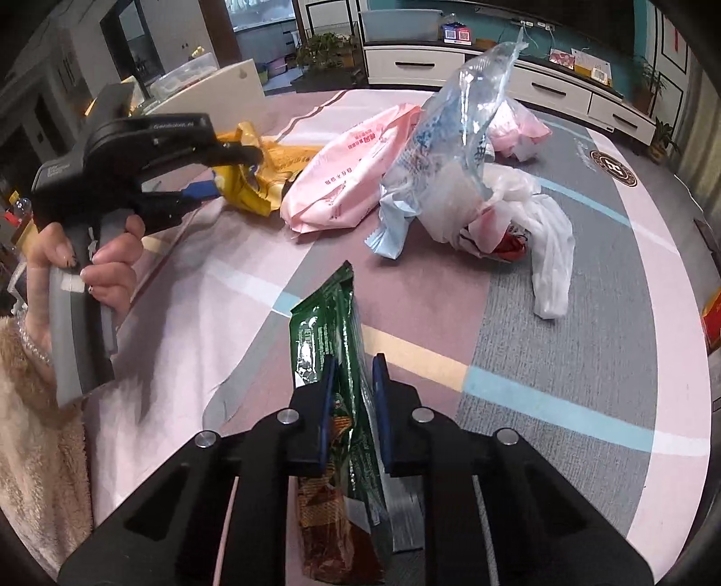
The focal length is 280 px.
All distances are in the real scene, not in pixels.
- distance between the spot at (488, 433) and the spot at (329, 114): 415 mm
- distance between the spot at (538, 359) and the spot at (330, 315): 119 mm
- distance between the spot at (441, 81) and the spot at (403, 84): 246 mm
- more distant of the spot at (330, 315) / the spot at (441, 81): the spot at (441, 81)
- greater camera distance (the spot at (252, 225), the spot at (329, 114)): the spot at (329, 114)
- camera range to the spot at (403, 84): 1380 mm
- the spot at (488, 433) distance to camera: 115 mm
